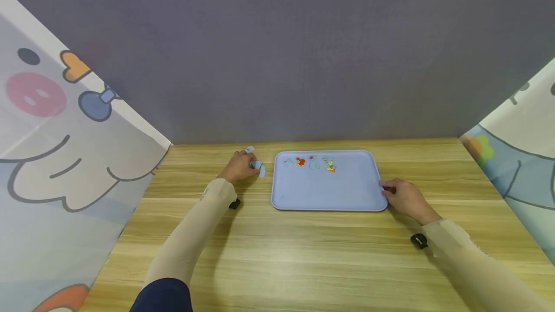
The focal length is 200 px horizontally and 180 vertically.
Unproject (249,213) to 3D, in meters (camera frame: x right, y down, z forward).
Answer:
(-0.082, 0.176, 0.537)

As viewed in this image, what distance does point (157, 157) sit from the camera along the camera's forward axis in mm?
674

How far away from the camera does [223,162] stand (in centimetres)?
66.3

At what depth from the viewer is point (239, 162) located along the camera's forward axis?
0.55m

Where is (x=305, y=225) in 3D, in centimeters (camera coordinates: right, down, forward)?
(6.7, 19.6, 49.9)

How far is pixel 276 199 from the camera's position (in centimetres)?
55.2

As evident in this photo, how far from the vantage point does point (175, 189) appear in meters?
0.62

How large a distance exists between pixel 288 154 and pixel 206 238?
14.05 inches

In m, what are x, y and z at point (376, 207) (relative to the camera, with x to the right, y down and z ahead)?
(0.248, 0.147, 0.498)

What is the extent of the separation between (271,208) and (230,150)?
0.908 ft

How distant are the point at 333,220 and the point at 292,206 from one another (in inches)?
4.33

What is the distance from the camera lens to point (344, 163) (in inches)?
23.63

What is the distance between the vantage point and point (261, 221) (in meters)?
0.52

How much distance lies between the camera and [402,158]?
0.61 m

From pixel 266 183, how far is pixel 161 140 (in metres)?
0.41

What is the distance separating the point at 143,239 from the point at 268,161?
1.363 ft

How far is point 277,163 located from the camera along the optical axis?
632mm
